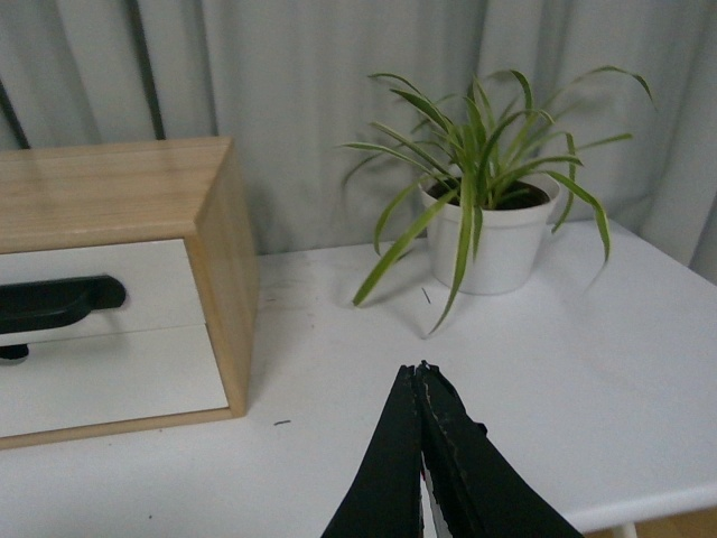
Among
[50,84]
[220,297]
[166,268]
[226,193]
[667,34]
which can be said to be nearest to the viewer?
[166,268]

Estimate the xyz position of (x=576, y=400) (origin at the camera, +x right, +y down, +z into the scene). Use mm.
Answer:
(217, 126, 442)

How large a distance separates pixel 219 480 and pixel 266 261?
1.259ft

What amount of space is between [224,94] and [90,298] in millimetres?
340

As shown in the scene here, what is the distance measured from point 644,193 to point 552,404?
0.488 m

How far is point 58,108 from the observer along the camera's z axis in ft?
1.765

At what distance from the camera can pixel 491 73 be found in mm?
595

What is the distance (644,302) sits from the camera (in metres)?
0.578

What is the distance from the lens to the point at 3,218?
0.347 metres

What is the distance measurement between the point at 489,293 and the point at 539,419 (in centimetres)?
20.9

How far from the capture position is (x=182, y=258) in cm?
33.8

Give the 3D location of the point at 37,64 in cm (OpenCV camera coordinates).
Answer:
(-37.1, -24.2, 51.0)

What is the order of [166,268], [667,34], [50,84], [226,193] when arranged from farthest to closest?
[667,34]
[50,84]
[226,193]
[166,268]

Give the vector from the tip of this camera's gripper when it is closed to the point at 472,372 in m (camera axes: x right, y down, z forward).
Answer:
(0.115, 0.084, 0.382)

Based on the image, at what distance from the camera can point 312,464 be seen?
1.286ft

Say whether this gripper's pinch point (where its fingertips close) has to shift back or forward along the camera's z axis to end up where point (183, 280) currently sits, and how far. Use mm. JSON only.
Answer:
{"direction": "forward", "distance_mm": 247}

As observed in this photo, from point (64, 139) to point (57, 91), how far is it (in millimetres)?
58

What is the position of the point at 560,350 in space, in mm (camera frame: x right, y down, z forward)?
(231, 87, 508)

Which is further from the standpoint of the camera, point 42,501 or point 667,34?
point 667,34

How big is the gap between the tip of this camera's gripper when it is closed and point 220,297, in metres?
0.306

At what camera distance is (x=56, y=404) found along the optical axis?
0.397 m

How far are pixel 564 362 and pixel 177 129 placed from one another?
547mm

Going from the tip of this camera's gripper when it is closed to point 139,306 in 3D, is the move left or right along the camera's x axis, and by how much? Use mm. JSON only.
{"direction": "left", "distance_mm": 183}

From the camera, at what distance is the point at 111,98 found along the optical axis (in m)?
0.534

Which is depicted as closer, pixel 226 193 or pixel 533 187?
pixel 226 193

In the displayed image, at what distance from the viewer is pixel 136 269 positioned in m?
0.338
